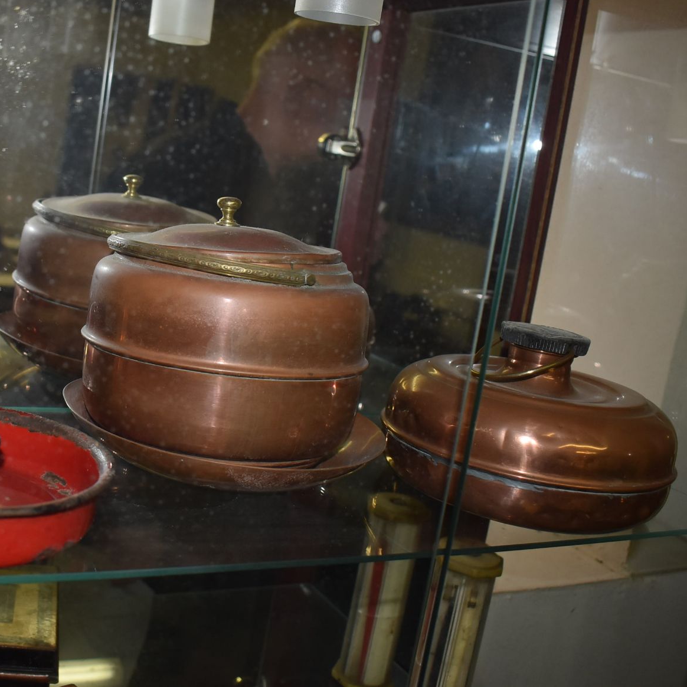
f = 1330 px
Estimate the actual length of the black screw cap at (545, 338). (in inches) Leave out the unit. -> 2.1
